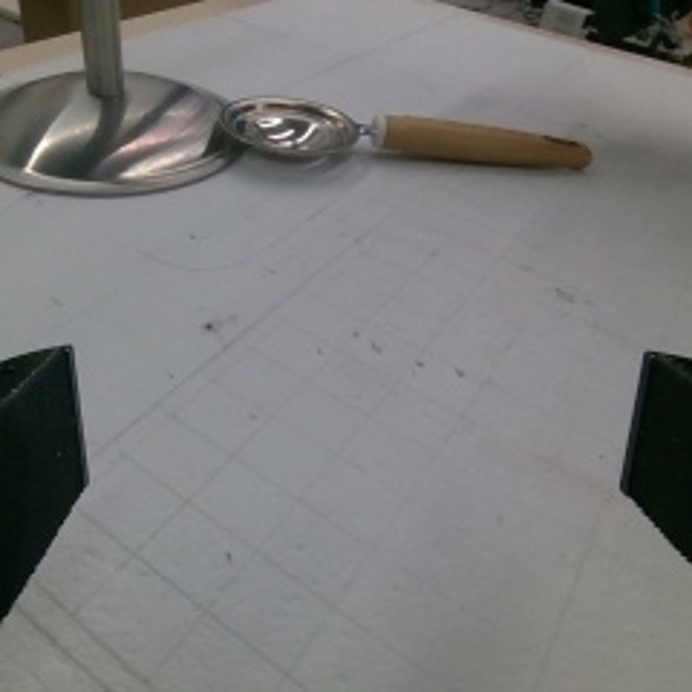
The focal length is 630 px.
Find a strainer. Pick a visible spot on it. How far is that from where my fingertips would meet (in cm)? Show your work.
Where the fingertips would meet: pixel (348, 381), depth ≈ 11.2 cm
Strainer: pixel (402, 136), depth ≈ 32.9 cm
Forward = object depth - fingertip depth = 32.9 - 11.2 = 21.7 cm
Right of the fingertips ≈ 4.9 cm
Down from the fingertips ≈ -11.6 cm
Distance = √(forward² + right² + down²) = √(21.7² + 4.9² + (-11.6)²) = 25.1 cm
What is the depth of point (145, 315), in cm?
22.2
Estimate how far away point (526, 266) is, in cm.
27.4
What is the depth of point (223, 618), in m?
0.14
